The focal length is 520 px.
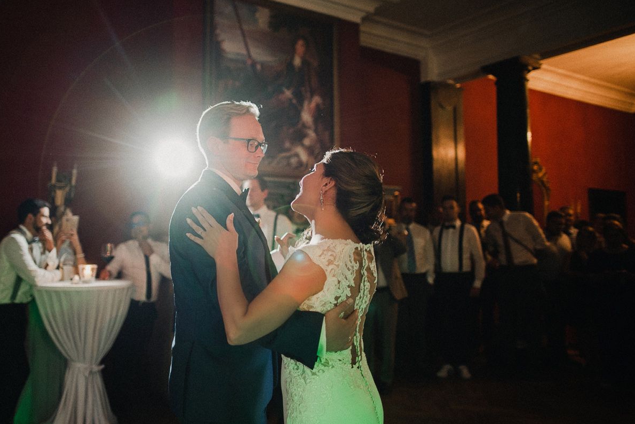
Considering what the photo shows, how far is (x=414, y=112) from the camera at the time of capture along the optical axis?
757 cm

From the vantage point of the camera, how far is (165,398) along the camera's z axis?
4.35 m

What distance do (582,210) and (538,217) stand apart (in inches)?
61.7

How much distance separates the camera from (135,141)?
206 inches

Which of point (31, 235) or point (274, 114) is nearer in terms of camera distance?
point (31, 235)

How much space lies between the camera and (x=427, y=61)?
7.64m

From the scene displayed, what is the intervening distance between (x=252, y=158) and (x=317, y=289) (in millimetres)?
525

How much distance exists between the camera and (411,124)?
7.53 meters

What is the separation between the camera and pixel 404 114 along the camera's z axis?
293 inches

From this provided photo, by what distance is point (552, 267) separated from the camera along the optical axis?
5.92 metres

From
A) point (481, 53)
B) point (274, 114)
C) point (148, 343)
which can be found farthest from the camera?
point (481, 53)

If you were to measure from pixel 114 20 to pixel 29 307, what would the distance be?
2.94 meters

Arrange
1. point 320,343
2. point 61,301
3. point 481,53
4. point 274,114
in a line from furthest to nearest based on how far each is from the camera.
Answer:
point 481,53
point 274,114
point 61,301
point 320,343

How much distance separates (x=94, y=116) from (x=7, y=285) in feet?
6.93

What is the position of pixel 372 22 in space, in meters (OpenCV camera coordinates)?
(0.73, -2.53, 6.90)

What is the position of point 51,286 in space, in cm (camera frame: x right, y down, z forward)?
(-172, 48, 334)

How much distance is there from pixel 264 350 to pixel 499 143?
588cm

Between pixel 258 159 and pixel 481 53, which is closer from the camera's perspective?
pixel 258 159

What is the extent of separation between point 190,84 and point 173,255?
150 inches

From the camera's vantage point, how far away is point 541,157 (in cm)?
977

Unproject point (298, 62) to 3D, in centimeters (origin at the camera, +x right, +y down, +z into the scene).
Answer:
(-21, -163, 568)

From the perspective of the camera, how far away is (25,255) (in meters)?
3.52

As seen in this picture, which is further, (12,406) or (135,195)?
(135,195)
